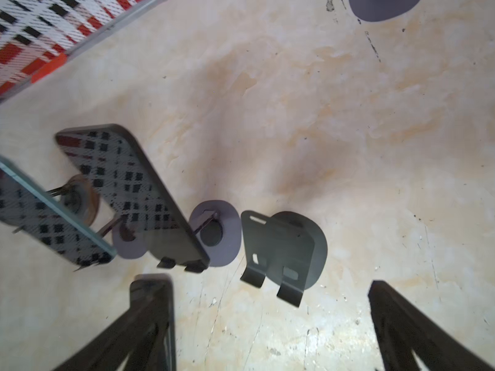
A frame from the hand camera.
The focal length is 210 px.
(1) how far do the fingers have to go forward to get to the empty stand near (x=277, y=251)
Solution: 61 millimeters
(2) How far sideways must you move the gripper to be aligned with the empty stand?
Solution: 8 millimeters to the right
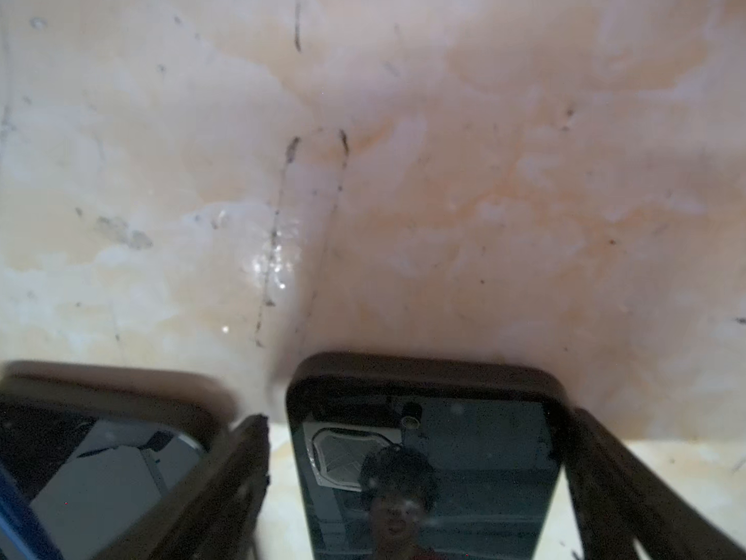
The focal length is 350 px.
(3) How far sideways must you move the gripper to be aligned with the phone near (x=425, y=476)?
Solution: 3 millimeters to the right
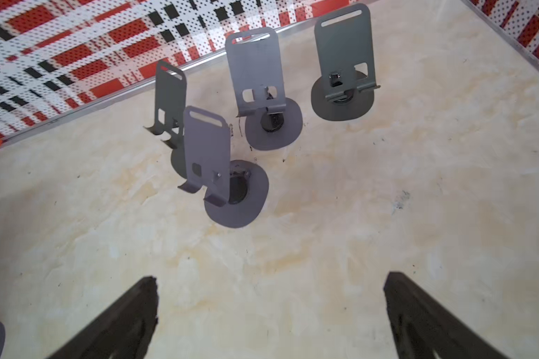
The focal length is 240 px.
(4) How far sideways must you move the gripper to be aligned with the grey stands near (x=255, y=64)?
Solution: 15 millimeters to the left
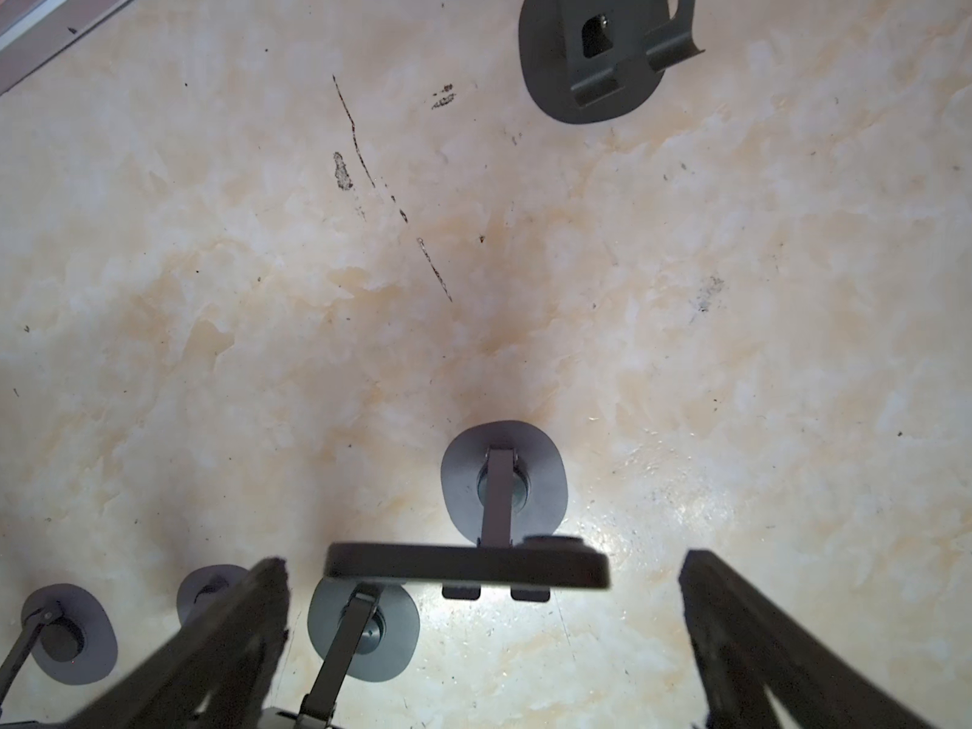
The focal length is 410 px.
(5) How far sideways must you move the gripper to be aligned with the empty stand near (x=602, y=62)?
Solution: 57 millimeters to the right
